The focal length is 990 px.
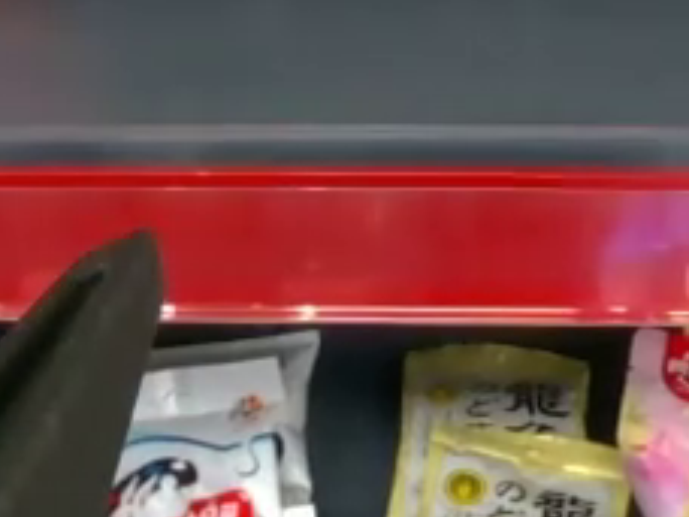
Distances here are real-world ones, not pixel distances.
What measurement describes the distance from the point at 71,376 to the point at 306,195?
0.158 metres

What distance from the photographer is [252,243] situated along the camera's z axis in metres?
0.263

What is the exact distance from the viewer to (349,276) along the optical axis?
0.264 meters

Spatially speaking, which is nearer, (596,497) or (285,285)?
(285,285)

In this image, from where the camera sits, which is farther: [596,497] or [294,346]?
[294,346]

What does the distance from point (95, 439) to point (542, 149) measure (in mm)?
173

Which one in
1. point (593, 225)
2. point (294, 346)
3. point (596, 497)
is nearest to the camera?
point (593, 225)

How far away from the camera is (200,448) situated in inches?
26.46

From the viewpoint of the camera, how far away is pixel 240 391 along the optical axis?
0.701m

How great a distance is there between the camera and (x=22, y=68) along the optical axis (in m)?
0.302

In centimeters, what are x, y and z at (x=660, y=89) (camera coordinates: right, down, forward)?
(8.7, -4.6, 26.7)

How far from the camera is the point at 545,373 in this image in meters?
0.729

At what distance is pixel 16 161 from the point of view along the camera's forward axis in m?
0.274

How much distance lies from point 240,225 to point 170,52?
0.225 feet

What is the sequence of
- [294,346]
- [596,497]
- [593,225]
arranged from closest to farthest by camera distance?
[593,225], [596,497], [294,346]

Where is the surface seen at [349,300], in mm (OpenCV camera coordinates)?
(2, 12, 266)

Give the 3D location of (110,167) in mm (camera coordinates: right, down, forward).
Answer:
(-59, -23, 266)

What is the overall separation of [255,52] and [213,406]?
43.4 cm

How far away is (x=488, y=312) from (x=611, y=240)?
3.8 cm

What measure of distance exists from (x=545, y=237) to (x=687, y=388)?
288 mm

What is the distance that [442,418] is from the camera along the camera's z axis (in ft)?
2.271

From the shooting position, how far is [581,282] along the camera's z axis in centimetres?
25.7
